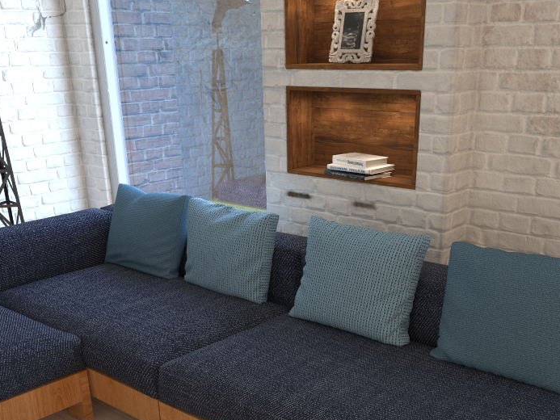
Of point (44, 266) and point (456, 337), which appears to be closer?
point (456, 337)

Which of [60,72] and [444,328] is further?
[60,72]

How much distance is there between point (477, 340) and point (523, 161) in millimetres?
818

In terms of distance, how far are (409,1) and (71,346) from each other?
1.89 metres

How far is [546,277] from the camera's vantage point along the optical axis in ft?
7.06

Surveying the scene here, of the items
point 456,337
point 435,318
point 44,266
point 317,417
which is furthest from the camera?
point 44,266

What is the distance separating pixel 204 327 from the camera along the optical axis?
2.76 m

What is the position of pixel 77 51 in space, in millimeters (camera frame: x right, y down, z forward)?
(-1220, -926, 4570)

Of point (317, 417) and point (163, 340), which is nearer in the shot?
point (317, 417)

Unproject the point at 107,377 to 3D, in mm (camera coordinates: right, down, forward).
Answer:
(-688, 656, 2733)

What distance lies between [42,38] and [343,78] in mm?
2276

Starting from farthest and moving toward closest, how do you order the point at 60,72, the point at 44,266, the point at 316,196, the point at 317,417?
the point at 60,72 > the point at 44,266 > the point at 316,196 > the point at 317,417

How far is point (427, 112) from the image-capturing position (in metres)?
2.80

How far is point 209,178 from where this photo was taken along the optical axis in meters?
4.11

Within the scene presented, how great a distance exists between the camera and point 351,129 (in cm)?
327

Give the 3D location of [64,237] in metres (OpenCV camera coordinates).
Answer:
(-1.07, 0.14, 3.56)

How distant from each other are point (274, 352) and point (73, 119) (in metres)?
2.79

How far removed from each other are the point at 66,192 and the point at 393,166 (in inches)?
96.9

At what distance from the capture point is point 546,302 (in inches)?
83.8

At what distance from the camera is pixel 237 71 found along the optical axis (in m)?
3.82

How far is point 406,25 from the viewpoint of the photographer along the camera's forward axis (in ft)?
9.87

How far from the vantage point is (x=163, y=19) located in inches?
163

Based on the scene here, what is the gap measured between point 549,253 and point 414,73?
854 millimetres
